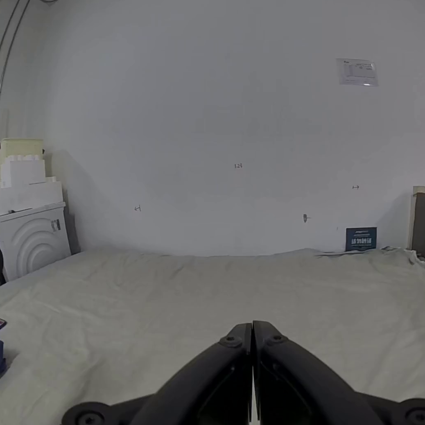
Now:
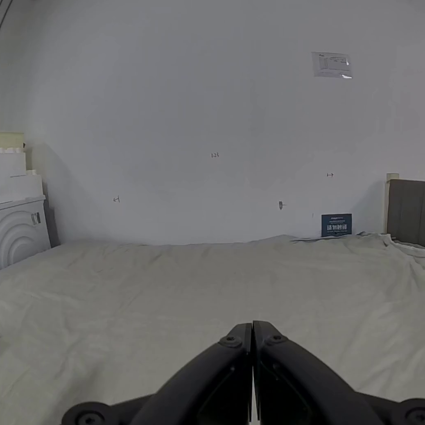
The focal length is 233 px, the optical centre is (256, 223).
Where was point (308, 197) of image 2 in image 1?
[333, 210]
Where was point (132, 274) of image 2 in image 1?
[153, 290]
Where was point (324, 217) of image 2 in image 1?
[349, 231]
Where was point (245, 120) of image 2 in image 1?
[269, 130]
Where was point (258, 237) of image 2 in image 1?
[281, 250]
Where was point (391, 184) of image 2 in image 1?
[418, 197]
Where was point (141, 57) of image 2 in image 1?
[161, 64]
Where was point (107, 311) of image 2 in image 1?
[128, 331]
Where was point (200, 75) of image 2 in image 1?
[221, 83]
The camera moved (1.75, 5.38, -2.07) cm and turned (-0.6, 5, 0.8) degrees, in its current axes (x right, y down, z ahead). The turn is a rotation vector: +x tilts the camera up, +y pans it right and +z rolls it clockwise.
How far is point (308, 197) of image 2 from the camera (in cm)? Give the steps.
Same point in image 1: (333, 210)
Lens distortion: small
Corrected for the turn = (333, 210) rotated by (0.6, -5, -0.8) degrees = (311, 207)
Parallax in y = 207 − 197 = 10 px
Pixels from centre = 207 − 223 = -16 px
Depth = (focal length × move down − pixels from centre × move ahead) ÷ parallax = (233 × 5.38 − (-16) × (-2.07)) ÷ 10 = (1253.54 − 33.12) ÷ 10 = 1220.42 ÷ 10 = 122.0 cm
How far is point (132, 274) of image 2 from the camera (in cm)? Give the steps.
Same point in image 1: (153, 290)
Lens distortion: too large to triangulate
Depth ≈ 77.6 cm
